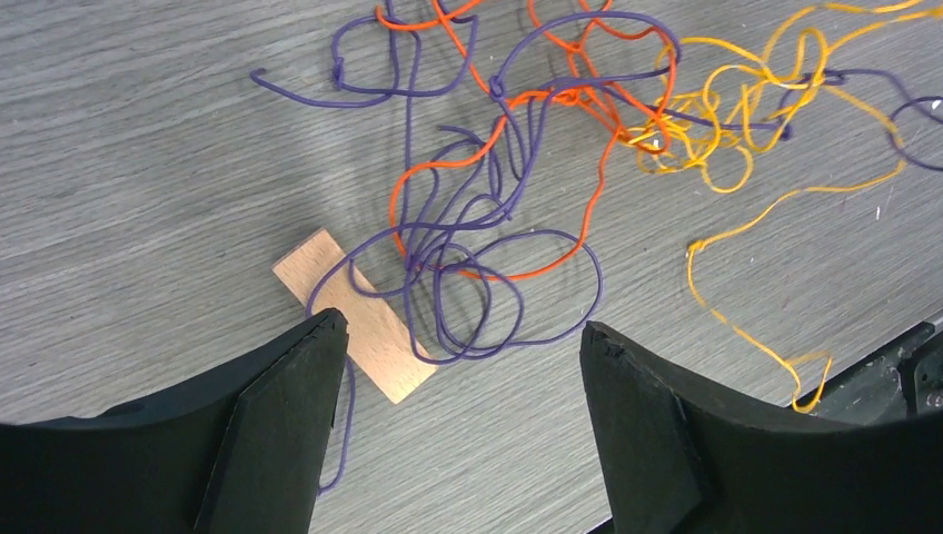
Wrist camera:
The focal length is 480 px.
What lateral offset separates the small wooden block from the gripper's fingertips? 0.034 m to the left
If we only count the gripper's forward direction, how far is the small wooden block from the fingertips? 0.018 m
